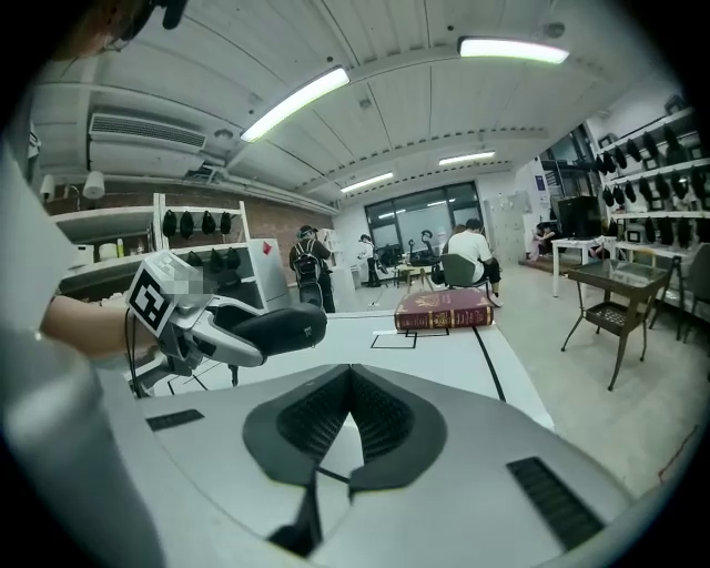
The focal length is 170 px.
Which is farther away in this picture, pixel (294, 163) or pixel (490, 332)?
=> Looks like pixel (294, 163).
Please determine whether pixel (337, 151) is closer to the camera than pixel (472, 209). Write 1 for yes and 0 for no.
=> 1
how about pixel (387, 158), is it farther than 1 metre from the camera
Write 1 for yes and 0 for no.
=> 1
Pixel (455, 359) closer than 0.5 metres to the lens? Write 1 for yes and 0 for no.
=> 1
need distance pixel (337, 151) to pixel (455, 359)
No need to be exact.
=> About 3.5 metres, straight-line.
